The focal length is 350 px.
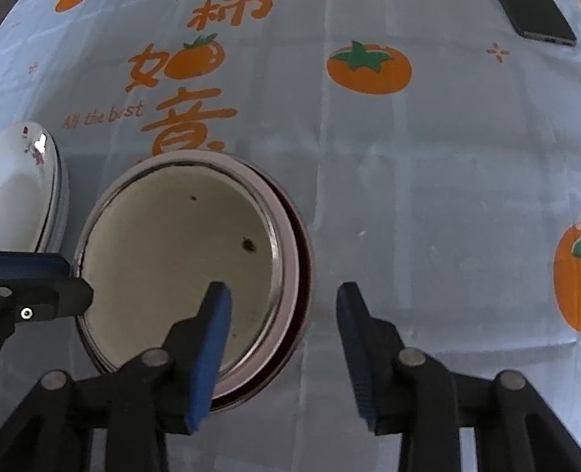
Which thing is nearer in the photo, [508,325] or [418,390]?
[418,390]

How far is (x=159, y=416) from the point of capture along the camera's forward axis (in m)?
0.07

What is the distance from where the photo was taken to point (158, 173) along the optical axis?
0.16m

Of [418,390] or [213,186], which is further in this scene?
[213,186]

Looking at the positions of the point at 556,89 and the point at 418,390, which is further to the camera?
the point at 556,89

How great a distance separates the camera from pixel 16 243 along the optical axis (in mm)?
230

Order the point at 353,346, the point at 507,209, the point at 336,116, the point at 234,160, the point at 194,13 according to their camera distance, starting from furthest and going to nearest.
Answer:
the point at 194,13
the point at 336,116
the point at 507,209
the point at 234,160
the point at 353,346

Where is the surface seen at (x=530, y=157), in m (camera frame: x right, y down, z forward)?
(0.169, -0.051, 0.196)

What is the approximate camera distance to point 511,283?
0.18 metres

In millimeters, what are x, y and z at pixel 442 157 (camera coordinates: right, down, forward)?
(100, -49, 207)

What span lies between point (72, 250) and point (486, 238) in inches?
11.62

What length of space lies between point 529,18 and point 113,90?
15.94 inches

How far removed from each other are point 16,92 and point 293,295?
45.3 cm

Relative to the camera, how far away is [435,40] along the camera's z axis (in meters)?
0.23

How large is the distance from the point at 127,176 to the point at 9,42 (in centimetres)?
54.7

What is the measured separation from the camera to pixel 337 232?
20.6 centimetres

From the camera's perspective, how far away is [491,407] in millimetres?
66

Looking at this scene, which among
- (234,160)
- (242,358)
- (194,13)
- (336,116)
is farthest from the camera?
(194,13)

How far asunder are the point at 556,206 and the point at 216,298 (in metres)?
0.22

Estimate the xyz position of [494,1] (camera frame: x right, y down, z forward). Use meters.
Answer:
(0.204, -0.223, 0.237)

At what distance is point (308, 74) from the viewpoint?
241mm

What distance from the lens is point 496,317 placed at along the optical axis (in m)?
0.18

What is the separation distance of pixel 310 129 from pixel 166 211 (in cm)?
11.5
